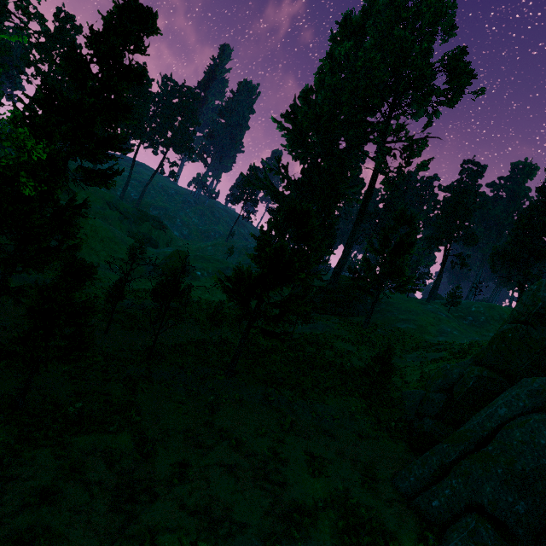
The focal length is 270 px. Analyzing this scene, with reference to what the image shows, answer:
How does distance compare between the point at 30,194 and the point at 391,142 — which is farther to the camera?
the point at 391,142

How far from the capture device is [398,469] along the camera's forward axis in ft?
40.0

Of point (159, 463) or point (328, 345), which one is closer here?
point (159, 463)

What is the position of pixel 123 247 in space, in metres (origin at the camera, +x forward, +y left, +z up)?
(49.34, 27.06, 4.55)

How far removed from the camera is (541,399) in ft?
35.2

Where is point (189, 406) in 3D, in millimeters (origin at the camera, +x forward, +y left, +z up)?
(13711, 4178, -6706)

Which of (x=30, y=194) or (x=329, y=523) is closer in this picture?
(x=329, y=523)

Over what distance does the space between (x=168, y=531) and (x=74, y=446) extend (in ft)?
15.5

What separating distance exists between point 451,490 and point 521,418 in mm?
3839

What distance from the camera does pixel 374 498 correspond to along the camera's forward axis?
10.1 meters

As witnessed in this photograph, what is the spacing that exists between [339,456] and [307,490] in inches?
117

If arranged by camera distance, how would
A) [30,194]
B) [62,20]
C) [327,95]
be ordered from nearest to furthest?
[30,194], [327,95], [62,20]

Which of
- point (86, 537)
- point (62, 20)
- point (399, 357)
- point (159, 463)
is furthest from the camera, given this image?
point (62, 20)

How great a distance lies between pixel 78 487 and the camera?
320 inches

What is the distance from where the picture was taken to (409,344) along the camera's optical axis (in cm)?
3288

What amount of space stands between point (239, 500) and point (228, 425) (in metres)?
3.67

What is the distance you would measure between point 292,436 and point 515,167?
96.8 meters

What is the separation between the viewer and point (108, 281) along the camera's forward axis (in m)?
34.2

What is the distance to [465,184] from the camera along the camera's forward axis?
6538cm

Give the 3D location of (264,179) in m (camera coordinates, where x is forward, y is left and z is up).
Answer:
(53.59, 1.76, 18.34)

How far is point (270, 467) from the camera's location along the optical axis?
10.4 m

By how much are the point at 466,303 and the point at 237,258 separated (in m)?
55.3

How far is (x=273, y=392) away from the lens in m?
15.0
